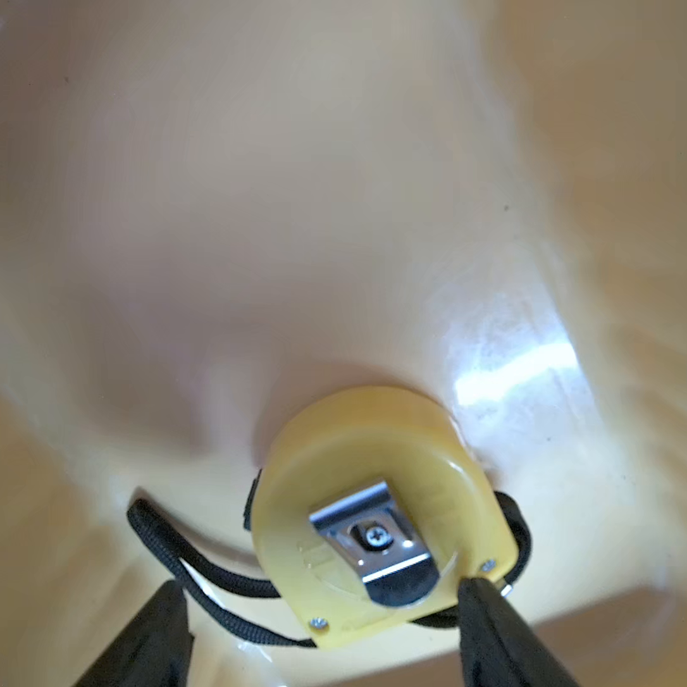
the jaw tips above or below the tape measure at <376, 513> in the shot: below
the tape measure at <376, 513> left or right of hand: right
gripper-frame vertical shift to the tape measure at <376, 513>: up 20 mm
